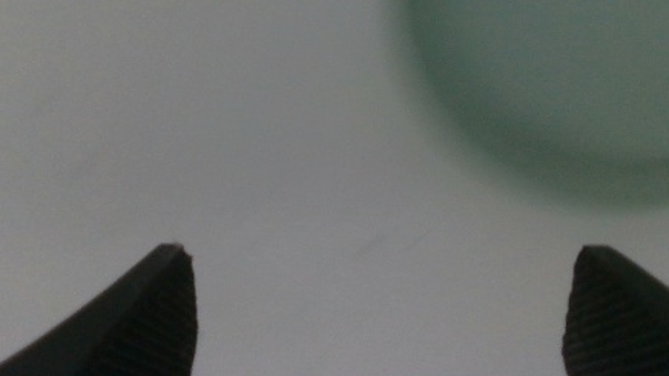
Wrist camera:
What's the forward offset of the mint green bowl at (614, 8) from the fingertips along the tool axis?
around 0.18 m
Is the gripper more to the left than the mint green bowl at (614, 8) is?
yep
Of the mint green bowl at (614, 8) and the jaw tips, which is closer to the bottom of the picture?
the jaw tips
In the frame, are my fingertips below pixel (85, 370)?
nope
